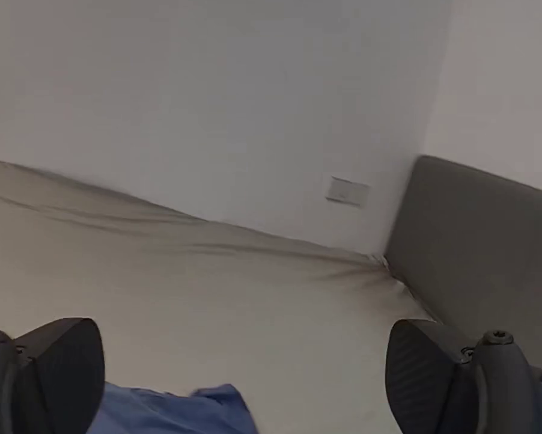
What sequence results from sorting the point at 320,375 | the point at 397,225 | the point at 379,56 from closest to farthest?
the point at 320,375 → the point at 379,56 → the point at 397,225

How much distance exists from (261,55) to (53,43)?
33.94 inches

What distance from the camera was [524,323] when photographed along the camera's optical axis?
2.309 ft

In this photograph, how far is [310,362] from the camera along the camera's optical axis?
727 millimetres

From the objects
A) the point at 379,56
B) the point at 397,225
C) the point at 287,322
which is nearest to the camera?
the point at 287,322

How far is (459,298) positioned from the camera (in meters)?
0.970

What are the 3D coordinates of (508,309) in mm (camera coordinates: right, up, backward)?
(641, -267, -768)

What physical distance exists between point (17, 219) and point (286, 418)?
2.974 feet

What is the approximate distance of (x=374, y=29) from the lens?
1.228m

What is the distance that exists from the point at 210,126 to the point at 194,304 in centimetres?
73.2

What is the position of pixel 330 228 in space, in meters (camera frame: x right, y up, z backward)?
(0.256, -0.051, -1.468)

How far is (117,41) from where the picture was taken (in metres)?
1.109

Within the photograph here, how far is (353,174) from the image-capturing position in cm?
140.8

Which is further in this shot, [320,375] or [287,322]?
[287,322]

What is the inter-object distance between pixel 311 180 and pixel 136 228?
717 millimetres

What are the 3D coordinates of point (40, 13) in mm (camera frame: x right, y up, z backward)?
(-949, 815, -1010)

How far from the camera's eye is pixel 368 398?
2.128ft

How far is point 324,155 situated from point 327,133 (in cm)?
9.1

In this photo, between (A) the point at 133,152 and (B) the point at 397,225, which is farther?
(B) the point at 397,225

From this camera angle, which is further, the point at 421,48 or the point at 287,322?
the point at 421,48

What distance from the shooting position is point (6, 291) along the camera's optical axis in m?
0.575

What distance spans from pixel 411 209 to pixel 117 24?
1.409 metres

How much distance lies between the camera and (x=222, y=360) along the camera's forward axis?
655 millimetres
